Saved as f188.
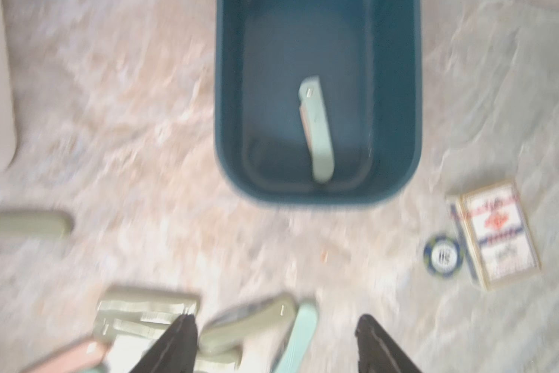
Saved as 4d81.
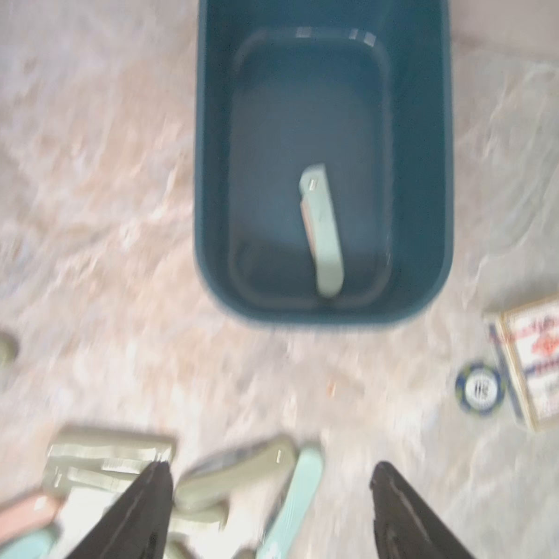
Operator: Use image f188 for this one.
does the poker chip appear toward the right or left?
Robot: right
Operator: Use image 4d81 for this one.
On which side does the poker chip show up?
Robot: right
